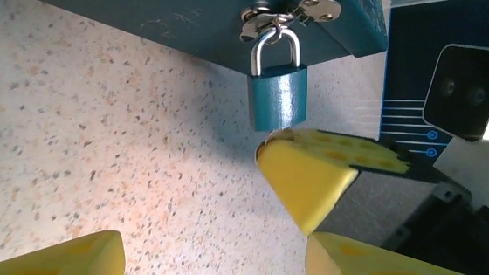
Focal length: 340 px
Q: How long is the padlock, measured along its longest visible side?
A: 42 mm
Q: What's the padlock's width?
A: 24 mm
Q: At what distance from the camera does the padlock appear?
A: 134 mm
